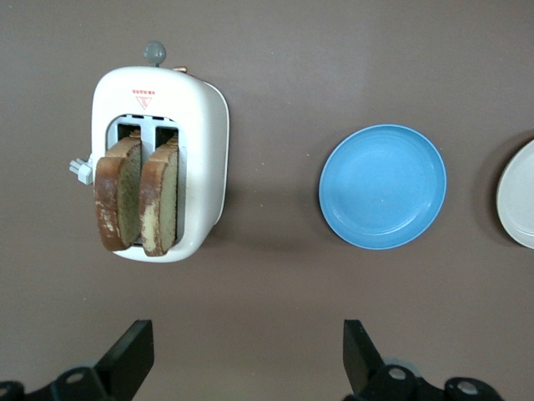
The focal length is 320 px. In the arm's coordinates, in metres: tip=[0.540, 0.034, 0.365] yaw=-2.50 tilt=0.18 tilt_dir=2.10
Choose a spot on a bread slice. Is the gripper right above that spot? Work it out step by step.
Bread slice: at (158, 191)
Going straight down, the gripper lands at: (267, 181)
Offset right in the image ≈ -0.093 m
Offset up in the image ≈ 0.038 m, after correcting for the viewing angle (in raw pixels, the point is below the landing spot)
Image right, in the arm's axes = (cos(yaw), sin(yaw)) = (cos(-2.50), sin(-2.50)) = (-0.801, -0.598)
Image up, in the arm's axes = (-sin(yaw), cos(yaw)) = (0.598, -0.801)
Move = offset right * image right + offset up * image up = -0.093 * (-0.801, -0.598) + 0.038 * (0.598, -0.801) = (0.097, 0.025) m
Target = tip + move = (0.540, 0.034) + (0.097, 0.025) = (0.637, 0.059) m
Length of the move = sqrt(0.097^2 + 0.025^2) = 0.100 m
Lined up (within 0.02 m)? 0.100 >= 0.02, so no
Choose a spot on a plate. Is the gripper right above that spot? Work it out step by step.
Plate: at (382, 185)
Going straight down, the gripper lands at: (267, 181)
Offset right in the image ≈ 0.185 m
Offset up in the image ≈ -0.008 m
Image right, in the arm's axes = (cos(yaw), sin(yaw)) = (cos(-2.50), sin(-2.50)) = (-0.801, -0.598)
Image up, in the arm's axes = (-sin(yaw), cos(yaw)) = (0.598, -0.801)
Move = offset right * image right + offset up * image up = 0.185 * (-0.801, -0.598) + (-0.008) * (0.598, -0.801) = (-0.153, -0.104) m
Target = tip + move = (0.540, 0.034) + (-0.153, -0.104) = (0.387, -0.070) m
Length of the move = sqrt((-0.153)^2 + (-0.104)^2) = 0.185 m
Lined up (within 0.02 m)? 0.185 >= 0.02, so no
